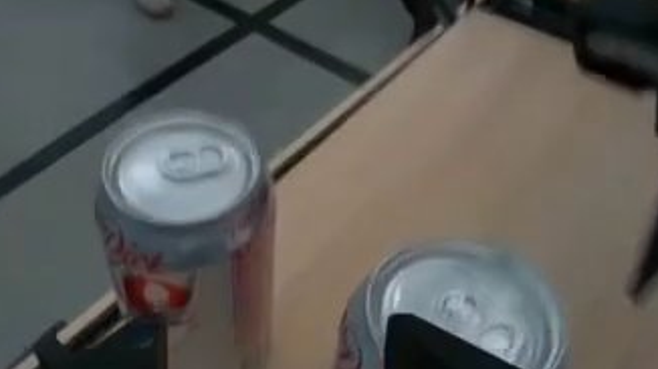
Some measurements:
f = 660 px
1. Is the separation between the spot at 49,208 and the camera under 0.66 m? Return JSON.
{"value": false}
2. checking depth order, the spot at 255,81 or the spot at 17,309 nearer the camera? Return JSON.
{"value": "spot at 17,309"}
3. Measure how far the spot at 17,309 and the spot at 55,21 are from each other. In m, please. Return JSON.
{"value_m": 1.17}
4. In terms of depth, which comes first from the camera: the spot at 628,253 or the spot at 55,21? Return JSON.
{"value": "spot at 628,253"}
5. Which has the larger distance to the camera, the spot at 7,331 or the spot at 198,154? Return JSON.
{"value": "spot at 7,331"}
